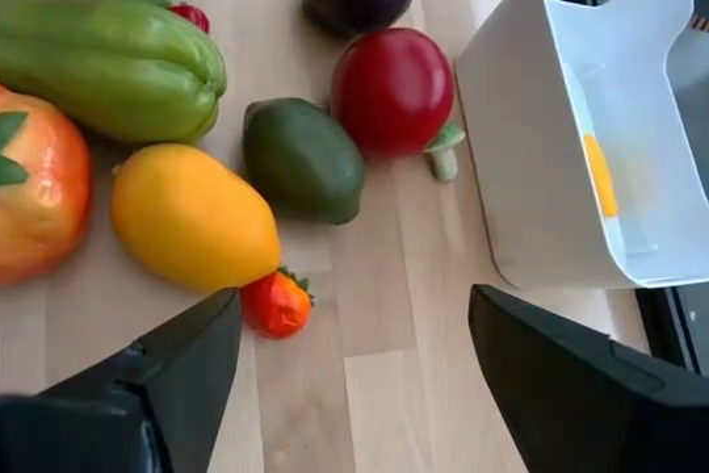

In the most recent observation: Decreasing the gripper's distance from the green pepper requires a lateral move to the left.
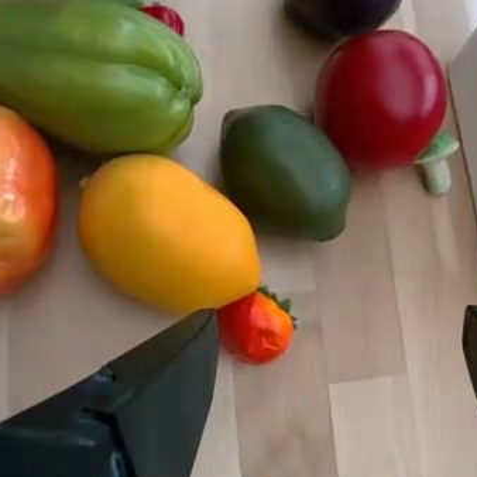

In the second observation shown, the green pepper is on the left.
